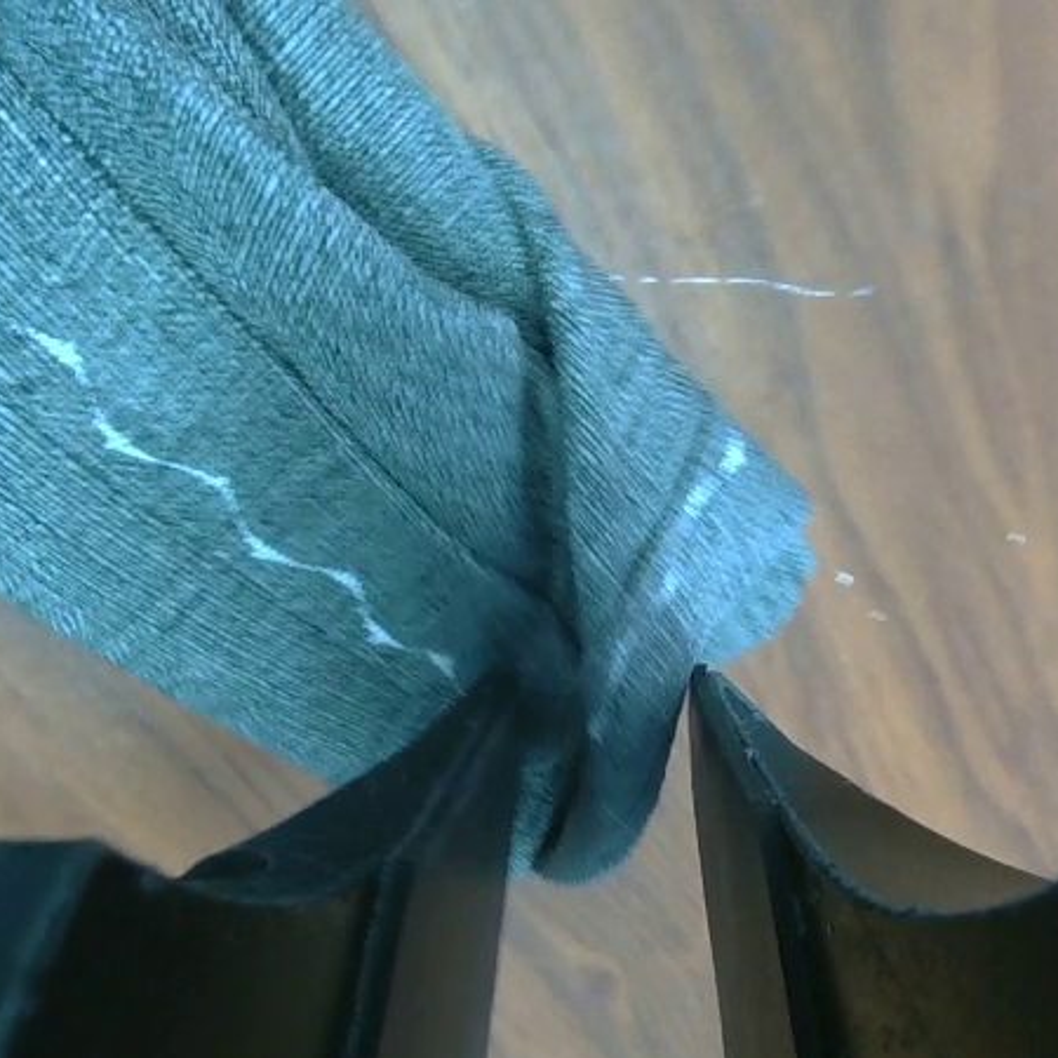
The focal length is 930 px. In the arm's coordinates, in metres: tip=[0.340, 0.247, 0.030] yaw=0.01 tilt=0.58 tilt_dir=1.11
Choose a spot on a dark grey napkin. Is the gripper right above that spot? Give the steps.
Dark grey napkin: pixel (231, 363)
Going straight down, the gripper lands at: (600, 690)
Error right in the picture ~ -0.048 m
Error up in the picture ~ 0.054 m
Picture right, in the arm's axes = (cos(yaw), sin(yaw)) = (cos(0.01), sin(0.01)) = (1.000, 0.010)
Picture up, in the arm's axes = (-sin(yaw), cos(yaw)) = (-0.010, 1.000)
Move = error right * picture right + error up * picture up = -0.048 * (1.000, 0.010) + 0.054 * (-0.010, 1.000) = (-0.049, 0.054) m
Goal = tip + move = (0.340, 0.247) + (-0.049, 0.054) = (0.291, 0.301) m
Length of the move = sqrt((-0.049)**2 + 0.054**2) = 0.073 m
Lined up (within 0.02 m)? 0.073 >= 0.02, so no
